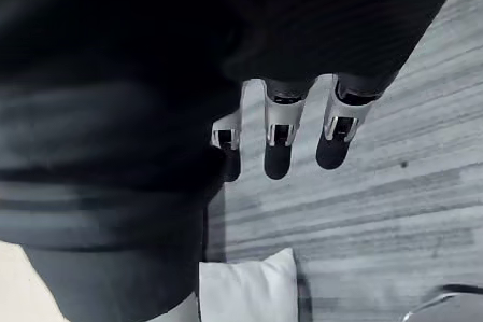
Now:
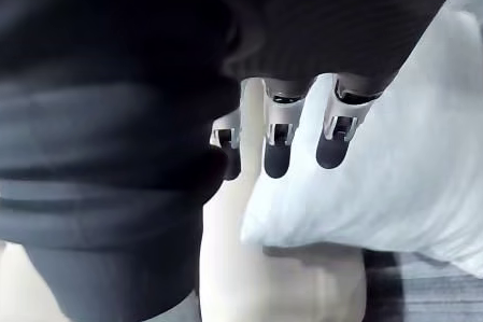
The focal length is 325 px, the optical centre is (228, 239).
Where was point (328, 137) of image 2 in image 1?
on the gripper
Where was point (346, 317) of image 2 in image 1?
out of view
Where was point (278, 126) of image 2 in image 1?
on the gripper
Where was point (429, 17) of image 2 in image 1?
on the gripper
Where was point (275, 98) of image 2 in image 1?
on the gripper
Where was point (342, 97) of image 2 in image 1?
on the gripper
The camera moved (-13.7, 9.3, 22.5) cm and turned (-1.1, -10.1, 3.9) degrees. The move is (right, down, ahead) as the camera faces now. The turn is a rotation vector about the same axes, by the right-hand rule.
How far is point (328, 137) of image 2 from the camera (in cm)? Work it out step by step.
In image 1: it moves with the camera, so can't triangulate
Depth by eye ~ 16.8 cm
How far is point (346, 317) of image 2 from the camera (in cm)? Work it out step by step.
In image 1: out of view, so can't triangulate
Depth by eye ~ 54.4 cm
